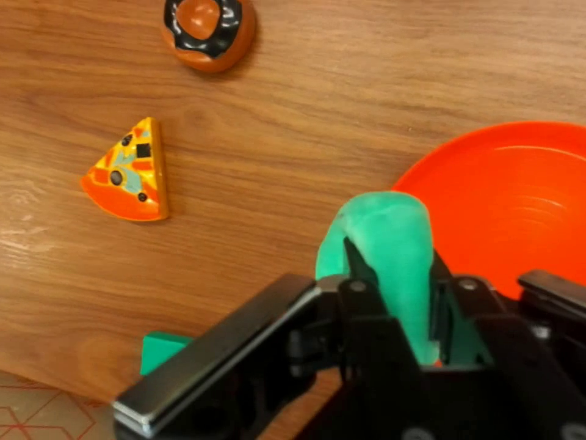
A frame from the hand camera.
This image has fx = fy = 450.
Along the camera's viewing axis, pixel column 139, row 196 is thirty-one centimetres out.
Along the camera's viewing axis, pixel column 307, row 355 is twelve centimetres out.
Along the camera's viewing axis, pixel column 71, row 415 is thirty-three centimetres out.
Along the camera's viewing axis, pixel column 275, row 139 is thirty-one centimetres out.
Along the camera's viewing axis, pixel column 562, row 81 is twenty-six centimetres out.
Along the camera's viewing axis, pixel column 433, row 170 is twenty-seven centimetres out.
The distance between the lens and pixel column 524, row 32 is twenty-seven centimetres.
